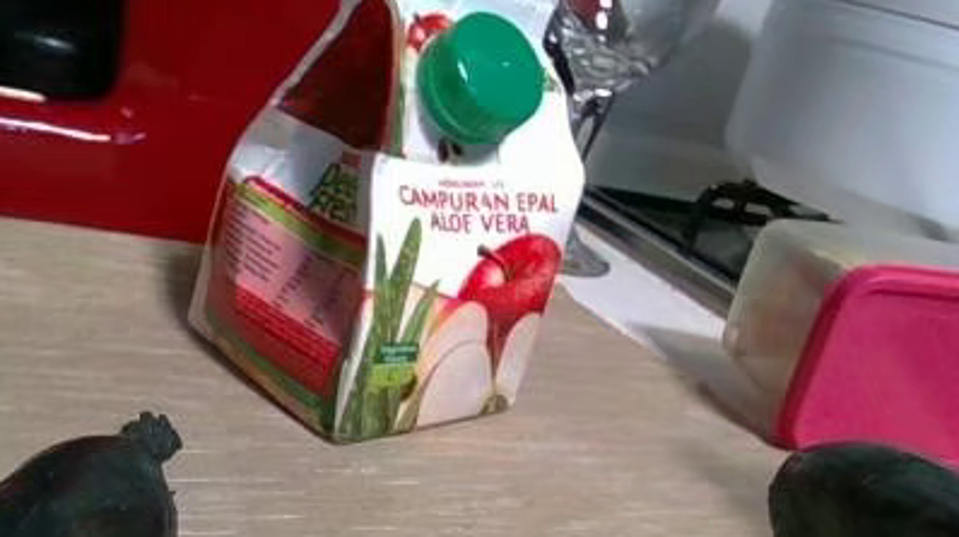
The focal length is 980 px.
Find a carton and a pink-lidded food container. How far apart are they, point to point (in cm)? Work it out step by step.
Carton: at (401, 256), depth ≈ 22.1 cm
Pink-lidded food container: at (921, 357), depth ≈ 28.8 cm
Gap across the image ≈ 15.6 cm
Depth gap = 28.8 - 22.1 = 6.7 cm
Total distance = √(gap across the image² + depth gap²) = √(15.6² + 6.7²) = 17.0 cm
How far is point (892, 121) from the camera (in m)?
0.450
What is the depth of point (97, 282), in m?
0.273
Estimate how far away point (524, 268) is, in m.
0.246
